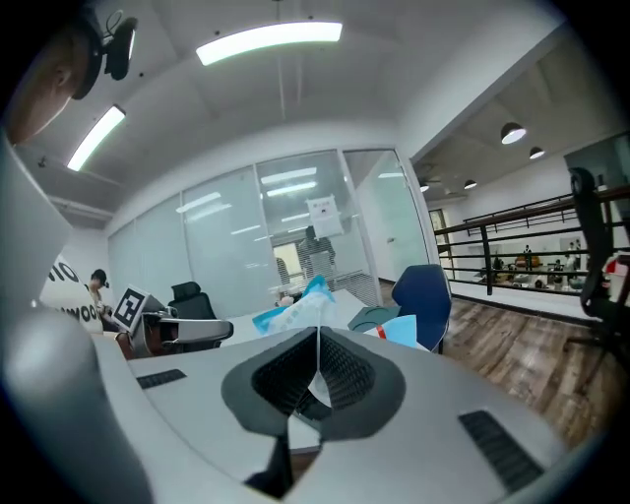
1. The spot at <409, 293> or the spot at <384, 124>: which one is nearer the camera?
The spot at <409, 293>
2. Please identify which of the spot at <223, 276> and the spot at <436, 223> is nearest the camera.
The spot at <223, 276>
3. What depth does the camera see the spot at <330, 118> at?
6 feet
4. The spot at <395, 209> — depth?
6 feet
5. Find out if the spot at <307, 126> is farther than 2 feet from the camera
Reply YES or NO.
YES
